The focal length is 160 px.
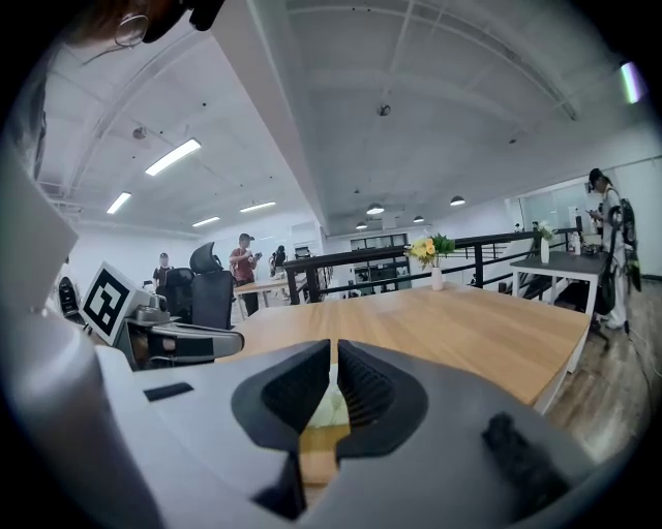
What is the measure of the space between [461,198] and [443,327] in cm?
565.2

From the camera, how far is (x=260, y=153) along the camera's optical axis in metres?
3.114

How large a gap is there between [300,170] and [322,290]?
1667 mm

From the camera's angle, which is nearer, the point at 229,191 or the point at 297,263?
the point at 297,263

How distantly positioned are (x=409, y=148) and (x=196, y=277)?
4686 millimetres

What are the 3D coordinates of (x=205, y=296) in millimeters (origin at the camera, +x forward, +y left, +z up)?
(809, 803, -196)

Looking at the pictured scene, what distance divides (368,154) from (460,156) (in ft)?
8.862

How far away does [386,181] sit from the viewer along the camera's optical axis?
4.740 m

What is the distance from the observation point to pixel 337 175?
4267 mm

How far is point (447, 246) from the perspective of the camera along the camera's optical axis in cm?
66.6

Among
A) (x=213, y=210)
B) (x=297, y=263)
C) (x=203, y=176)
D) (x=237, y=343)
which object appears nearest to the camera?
(x=237, y=343)

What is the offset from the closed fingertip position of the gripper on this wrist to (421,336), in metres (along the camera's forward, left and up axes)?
(0.282, -0.256, -0.151)

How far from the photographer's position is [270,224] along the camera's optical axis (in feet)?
17.991

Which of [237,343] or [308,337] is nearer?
[237,343]

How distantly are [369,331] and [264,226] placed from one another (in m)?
5.878

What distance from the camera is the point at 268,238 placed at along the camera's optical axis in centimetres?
540.6

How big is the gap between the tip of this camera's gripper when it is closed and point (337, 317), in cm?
54.9

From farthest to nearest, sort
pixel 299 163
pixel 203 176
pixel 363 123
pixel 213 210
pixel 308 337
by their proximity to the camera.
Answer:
pixel 213 210 > pixel 203 176 > pixel 363 123 > pixel 299 163 > pixel 308 337

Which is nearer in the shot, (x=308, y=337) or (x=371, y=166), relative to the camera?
(x=308, y=337)

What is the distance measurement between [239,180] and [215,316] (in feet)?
15.670

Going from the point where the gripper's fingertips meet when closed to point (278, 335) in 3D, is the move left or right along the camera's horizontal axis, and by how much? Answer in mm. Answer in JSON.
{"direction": "left", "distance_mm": 194}

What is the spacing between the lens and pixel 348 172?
4.154 metres

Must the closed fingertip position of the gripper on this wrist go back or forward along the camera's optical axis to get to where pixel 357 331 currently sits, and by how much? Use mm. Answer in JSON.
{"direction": "forward", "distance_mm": 384}

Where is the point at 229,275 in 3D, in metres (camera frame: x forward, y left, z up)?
(0.752, 0.565, -0.058)

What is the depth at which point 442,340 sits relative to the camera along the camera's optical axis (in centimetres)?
34.2

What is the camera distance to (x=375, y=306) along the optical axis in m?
0.691

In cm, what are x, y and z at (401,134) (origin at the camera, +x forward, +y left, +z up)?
(270.5, -150.3, 287.5)
